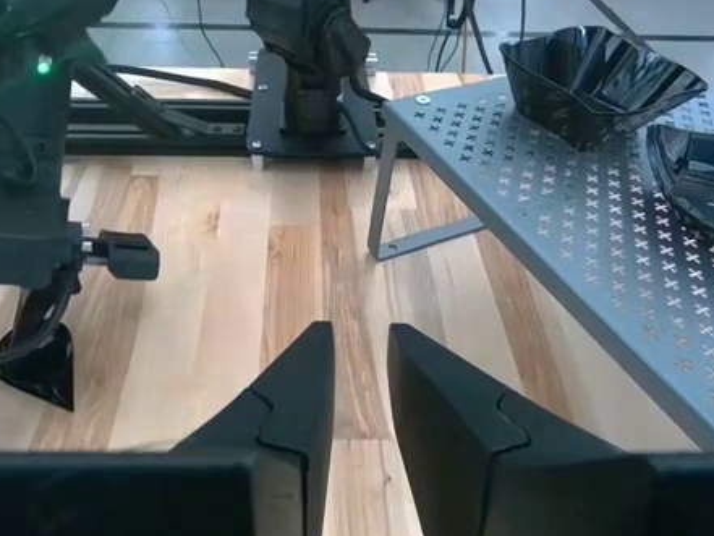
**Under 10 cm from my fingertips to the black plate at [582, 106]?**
No

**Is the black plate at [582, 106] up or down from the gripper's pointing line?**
Up

